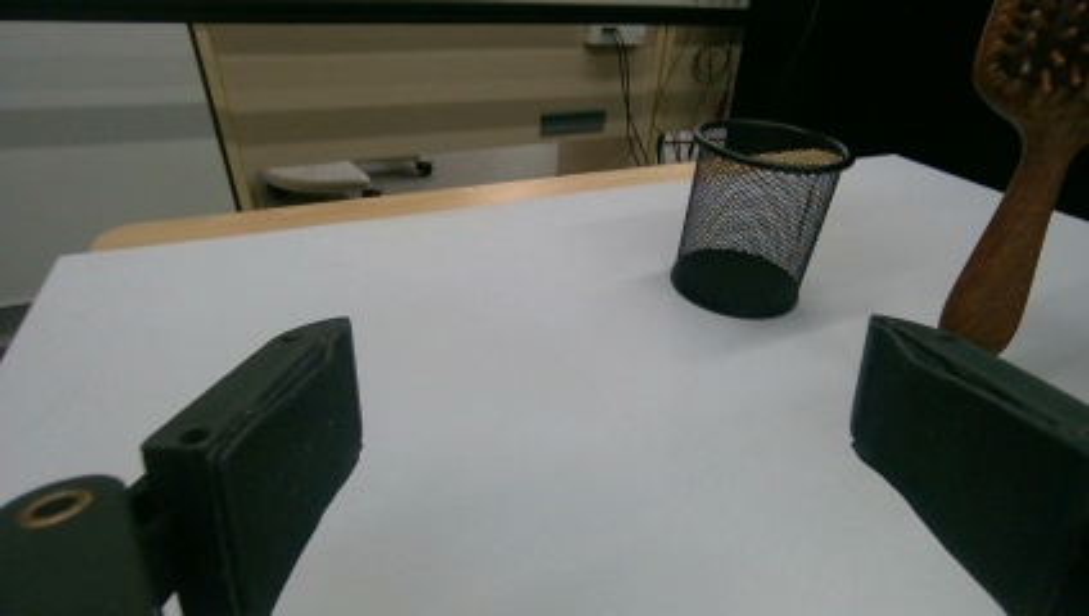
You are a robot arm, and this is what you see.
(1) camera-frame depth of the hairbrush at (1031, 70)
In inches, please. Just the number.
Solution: 9.5
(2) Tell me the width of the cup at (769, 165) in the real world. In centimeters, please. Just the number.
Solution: 7.1
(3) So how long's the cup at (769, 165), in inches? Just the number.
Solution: 4.9
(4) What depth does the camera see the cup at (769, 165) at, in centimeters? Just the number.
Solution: 28.9
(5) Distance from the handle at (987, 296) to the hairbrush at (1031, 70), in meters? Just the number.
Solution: 0.100
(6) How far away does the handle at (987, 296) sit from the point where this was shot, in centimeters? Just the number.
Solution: 25.7
